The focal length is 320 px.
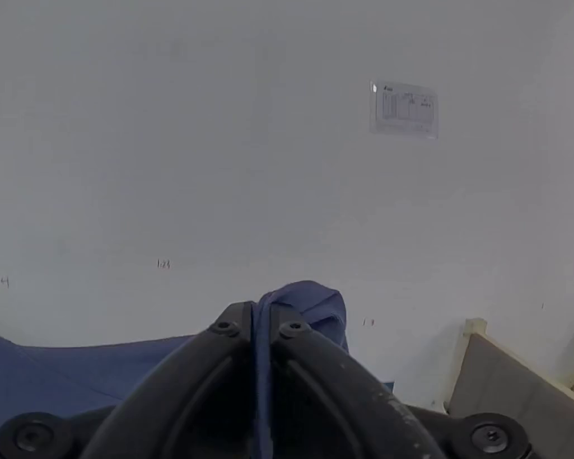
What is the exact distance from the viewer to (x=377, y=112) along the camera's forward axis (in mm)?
873

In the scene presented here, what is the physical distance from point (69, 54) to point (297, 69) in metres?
0.781

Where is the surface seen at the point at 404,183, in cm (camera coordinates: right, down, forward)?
(35.1, -12.8, 90.2)

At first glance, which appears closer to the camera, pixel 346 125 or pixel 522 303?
pixel 346 125

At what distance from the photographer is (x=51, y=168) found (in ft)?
2.735

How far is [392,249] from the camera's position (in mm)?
922

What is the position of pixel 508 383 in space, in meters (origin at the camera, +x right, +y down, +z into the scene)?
(0.560, 0.422, 0.640)

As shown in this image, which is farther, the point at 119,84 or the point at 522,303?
the point at 522,303

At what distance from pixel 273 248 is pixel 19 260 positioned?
897 mm

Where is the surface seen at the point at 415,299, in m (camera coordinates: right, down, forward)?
(0.399, 0.229, 0.945)

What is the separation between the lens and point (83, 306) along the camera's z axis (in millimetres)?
889

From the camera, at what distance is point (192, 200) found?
87.2cm

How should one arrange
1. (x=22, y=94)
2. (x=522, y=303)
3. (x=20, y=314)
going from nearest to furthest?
(x=22, y=94) → (x=20, y=314) → (x=522, y=303)

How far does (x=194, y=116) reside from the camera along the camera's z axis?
2.768 feet

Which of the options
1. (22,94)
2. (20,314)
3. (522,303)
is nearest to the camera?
(22,94)

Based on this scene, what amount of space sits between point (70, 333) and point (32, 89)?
0.861 m

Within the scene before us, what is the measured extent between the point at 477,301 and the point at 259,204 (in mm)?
804

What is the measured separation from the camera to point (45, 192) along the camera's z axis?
84.2 cm

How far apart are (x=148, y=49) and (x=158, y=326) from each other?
0.860 metres

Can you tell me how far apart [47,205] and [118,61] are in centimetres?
52.7

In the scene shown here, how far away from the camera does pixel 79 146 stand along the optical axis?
0.831 m

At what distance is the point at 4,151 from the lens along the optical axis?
812mm

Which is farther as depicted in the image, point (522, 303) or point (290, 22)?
point (522, 303)
